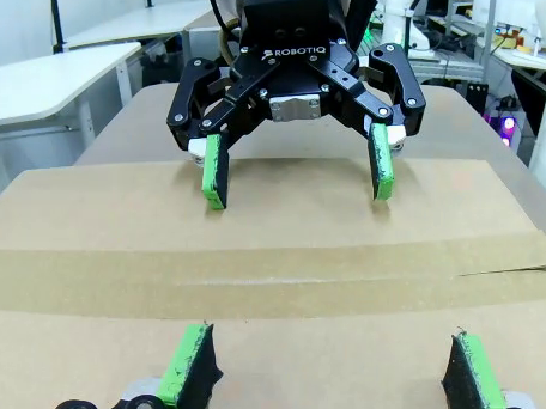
What distance separates the spot at pixel (x=477, y=327) from the camera, in inches?
Roughly 6.5 inches from the viewpoint.
How much distance separates the camera from the spot at pixel (x=346, y=101), in inches?
Approximately 9.9 inches.
Tell me the distance from the camera to the spot at pixel (x=463, y=41). In inches, please.
Somewhere near 66.3 inches.
is the spot at pixel (x=368, y=114) closer than 4.5 inches to the camera
Return a boolean.
False
How much distance separates the camera from the spot at pixel (x=331, y=364), in inches?
Close to 6.1 inches.
I wonder if the spot at pixel (x=511, y=55) is further away from the camera than the spot at pixel (x=423, y=218). Return a boolean.
True
how far between the spot at pixel (x=423, y=218) and the spot at pixel (x=463, y=41)
In inches, please.
Approximately 70.3 inches.
